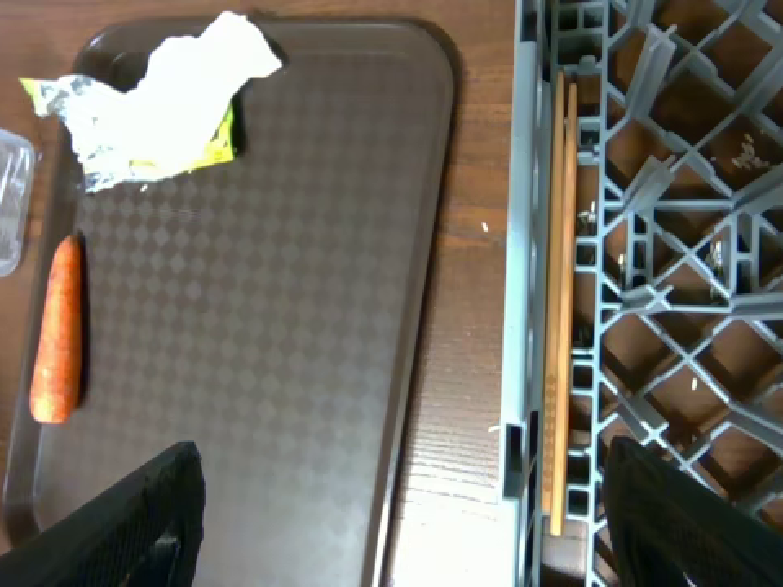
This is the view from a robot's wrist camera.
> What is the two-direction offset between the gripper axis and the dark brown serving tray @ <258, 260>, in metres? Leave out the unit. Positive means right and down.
-0.101, 0.060
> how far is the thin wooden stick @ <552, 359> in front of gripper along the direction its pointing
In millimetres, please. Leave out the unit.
168
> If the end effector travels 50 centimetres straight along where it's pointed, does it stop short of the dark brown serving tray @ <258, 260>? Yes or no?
No.
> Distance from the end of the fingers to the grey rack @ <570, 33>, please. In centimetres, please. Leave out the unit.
28.5
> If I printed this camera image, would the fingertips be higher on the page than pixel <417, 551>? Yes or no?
Yes.
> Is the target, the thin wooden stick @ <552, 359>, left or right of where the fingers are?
right
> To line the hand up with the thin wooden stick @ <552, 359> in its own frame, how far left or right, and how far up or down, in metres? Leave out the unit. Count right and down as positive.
0.077, 0.078
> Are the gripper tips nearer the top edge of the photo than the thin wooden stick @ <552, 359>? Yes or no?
No.
